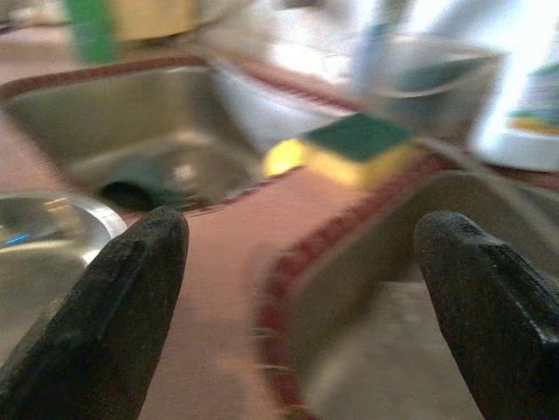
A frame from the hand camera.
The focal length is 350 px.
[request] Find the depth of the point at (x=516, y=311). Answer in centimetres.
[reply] Its depth is about 6.3 centimetres.
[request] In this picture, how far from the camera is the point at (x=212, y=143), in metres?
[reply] Depth: 0.658 metres.
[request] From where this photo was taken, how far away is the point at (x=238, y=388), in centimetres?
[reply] Its depth is about 15.4 centimetres.
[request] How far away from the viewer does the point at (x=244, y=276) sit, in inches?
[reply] The depth is 8.2 inches.
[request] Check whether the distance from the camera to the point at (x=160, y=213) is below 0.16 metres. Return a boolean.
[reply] True
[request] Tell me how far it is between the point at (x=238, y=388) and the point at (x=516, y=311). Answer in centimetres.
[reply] Roughly 12.5 centimetres.
